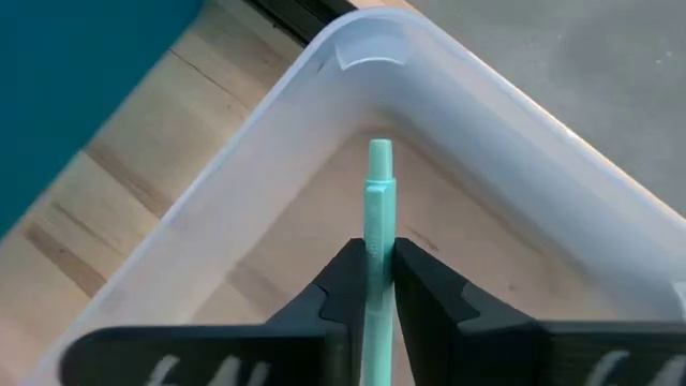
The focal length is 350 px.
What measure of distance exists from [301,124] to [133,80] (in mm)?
73

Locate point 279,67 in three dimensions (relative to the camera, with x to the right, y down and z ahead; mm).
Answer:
(-30, -53, 146)

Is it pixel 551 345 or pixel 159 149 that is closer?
pixel 551 345

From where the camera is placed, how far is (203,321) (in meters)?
0.14

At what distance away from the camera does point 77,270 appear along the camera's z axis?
14.2 centimetres

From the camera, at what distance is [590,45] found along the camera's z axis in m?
0.14

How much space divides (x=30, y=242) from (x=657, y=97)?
0.27m

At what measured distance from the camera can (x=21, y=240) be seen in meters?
0.14

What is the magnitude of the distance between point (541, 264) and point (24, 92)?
0.19 m

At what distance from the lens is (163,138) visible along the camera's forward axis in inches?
5.71

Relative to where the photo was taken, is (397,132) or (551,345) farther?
(397,132)

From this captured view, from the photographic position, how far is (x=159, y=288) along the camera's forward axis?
0.456 ft

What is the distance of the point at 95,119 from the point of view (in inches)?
5.56

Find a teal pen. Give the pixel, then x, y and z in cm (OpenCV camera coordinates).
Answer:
(377,224), at (0.8, 0.9, 9.6)

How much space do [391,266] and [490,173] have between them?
0.06 m

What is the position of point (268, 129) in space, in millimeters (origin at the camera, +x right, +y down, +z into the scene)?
(-33, -26, 141)

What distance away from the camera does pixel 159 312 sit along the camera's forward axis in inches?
5.47
